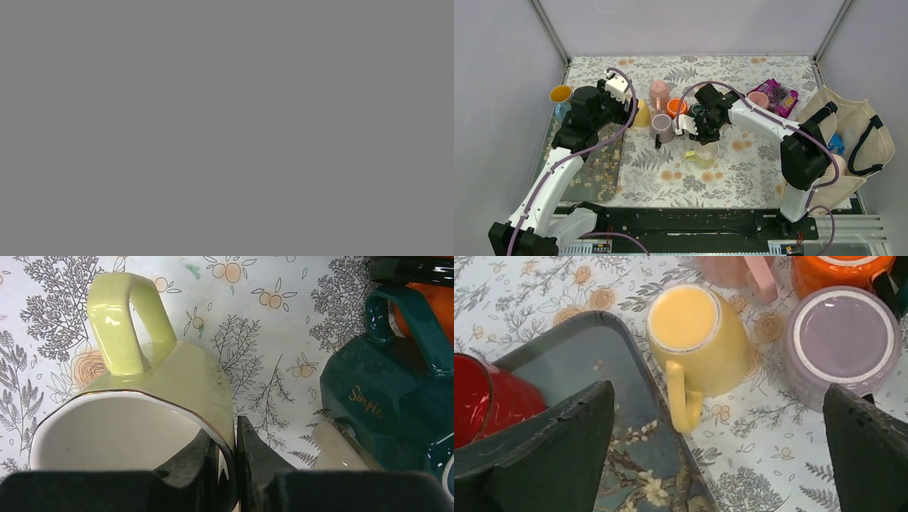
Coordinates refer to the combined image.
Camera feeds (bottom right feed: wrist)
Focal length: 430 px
Straight-line range from the fingertips to the upside-down yellow mug at pixel [692, 328]: 16.2 cm.
The Euclidean distance from the gripper fingertips to the tray at pixel [642, 510] is 26.3 cm.
